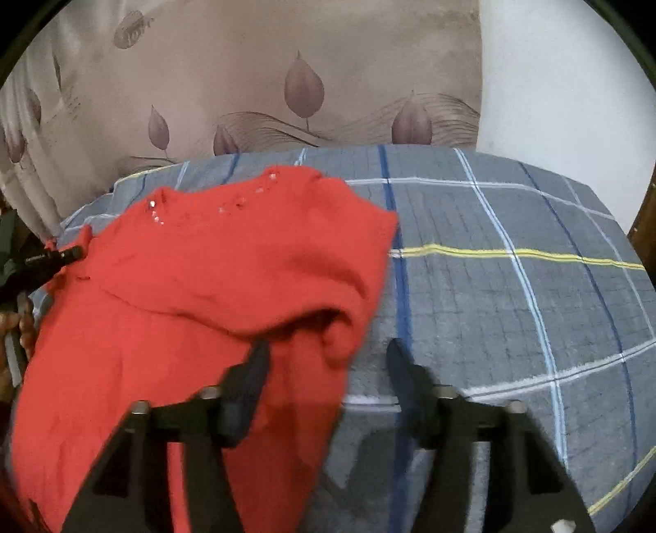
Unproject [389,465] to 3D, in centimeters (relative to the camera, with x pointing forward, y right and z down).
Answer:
(9.3, 3.0, 9.0)

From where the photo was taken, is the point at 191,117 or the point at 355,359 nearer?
the point at 355,359

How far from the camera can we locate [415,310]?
0.491 feet

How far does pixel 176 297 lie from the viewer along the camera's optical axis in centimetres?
15.8

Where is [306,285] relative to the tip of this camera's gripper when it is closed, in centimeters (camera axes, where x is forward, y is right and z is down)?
(1.7, -1.2, -3.2)

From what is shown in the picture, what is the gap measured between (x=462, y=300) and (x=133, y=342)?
0.239 m

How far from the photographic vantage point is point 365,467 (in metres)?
0.094

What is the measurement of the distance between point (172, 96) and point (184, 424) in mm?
441

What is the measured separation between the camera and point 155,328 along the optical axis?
0.151 meters

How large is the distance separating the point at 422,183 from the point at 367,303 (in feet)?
0.568

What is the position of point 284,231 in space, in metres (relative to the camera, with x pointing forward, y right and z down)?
(0.188, -0.032, -0.036)

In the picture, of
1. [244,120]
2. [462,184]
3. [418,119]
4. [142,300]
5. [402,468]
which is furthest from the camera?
[244,120]

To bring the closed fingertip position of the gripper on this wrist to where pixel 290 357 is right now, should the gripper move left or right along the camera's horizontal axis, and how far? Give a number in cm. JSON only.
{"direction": "left", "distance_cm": 1.9}

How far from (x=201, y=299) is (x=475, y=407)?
162 millimetres

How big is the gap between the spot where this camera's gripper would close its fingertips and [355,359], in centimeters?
1.8

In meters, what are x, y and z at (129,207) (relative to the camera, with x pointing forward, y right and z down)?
(0.322, -0.337, -0.121)

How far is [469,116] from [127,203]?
56.0cm

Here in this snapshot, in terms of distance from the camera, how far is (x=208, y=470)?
4.2cm

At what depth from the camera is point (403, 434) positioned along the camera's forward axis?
0.103 m

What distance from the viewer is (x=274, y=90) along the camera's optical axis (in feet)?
0.831

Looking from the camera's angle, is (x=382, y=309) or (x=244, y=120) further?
(x=244, y=120)

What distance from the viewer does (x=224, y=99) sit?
0.271m

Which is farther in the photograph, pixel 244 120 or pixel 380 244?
pixel 244 120

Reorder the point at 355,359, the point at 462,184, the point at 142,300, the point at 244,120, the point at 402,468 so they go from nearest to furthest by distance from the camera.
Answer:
the point at 402,468
the point at 355,359
the point at 142,300
the point at 462,184
the point at 244,120

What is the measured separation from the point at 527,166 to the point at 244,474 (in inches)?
17.57

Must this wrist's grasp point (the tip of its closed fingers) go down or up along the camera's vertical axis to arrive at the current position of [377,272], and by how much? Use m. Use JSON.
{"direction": "up", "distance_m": 0.040}

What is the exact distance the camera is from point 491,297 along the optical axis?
0.146 meters
